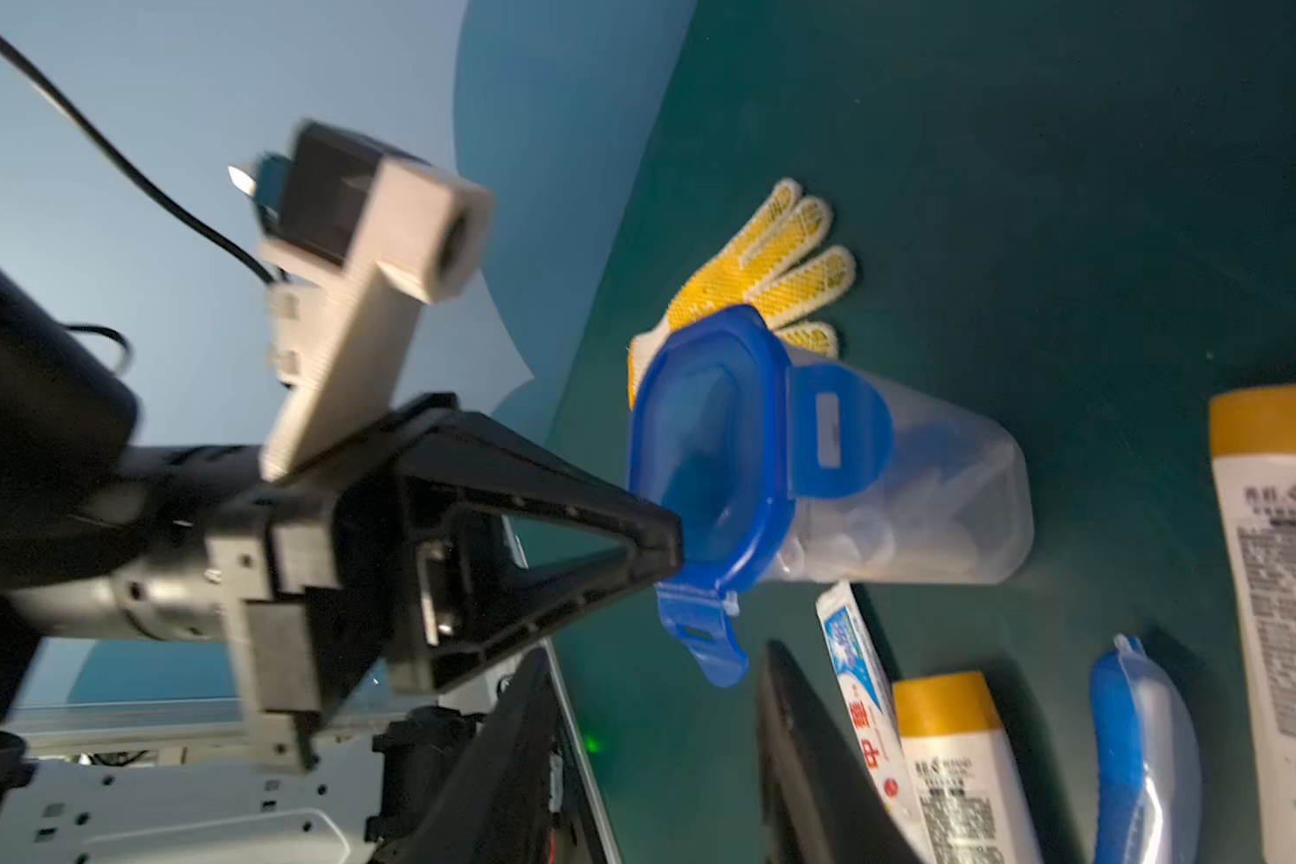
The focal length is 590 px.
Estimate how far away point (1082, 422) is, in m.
0.224
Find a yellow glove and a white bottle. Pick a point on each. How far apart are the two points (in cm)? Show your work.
Yellow glove: pixel (741, 278), depth ≈ 41.9 cm
White bottle: pixel (975, 812), depth ≈ 20.6 cm
Difference across the image ≈ 20.5 cm
Depth difference = 41.9 − 20.6 = 21.3 cm
Distance = √(difference across the image² + depth difference²) = √(20.5² + 21.3²) = 29.6 cm
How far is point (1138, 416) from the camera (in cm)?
21.0
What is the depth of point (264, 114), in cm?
51.7
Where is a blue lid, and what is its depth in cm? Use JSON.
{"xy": [724, 404], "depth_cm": 18.2}
